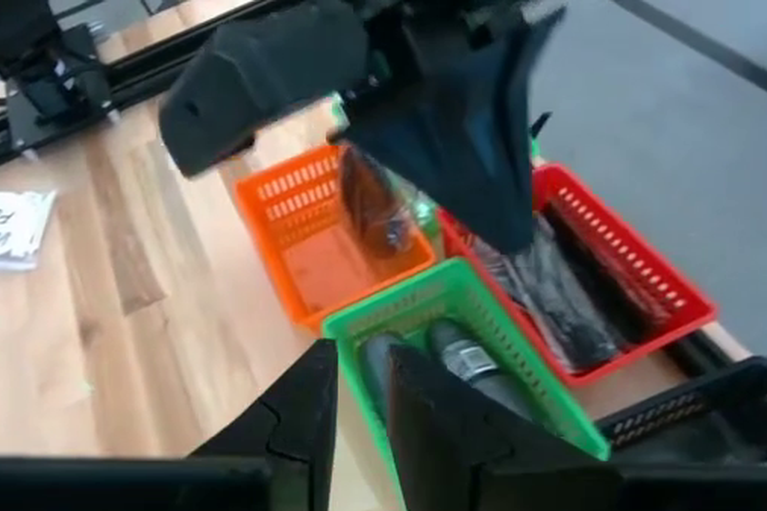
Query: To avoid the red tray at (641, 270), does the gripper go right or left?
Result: left
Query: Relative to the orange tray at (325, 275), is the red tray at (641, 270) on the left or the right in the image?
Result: right
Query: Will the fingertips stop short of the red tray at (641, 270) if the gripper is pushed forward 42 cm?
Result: No
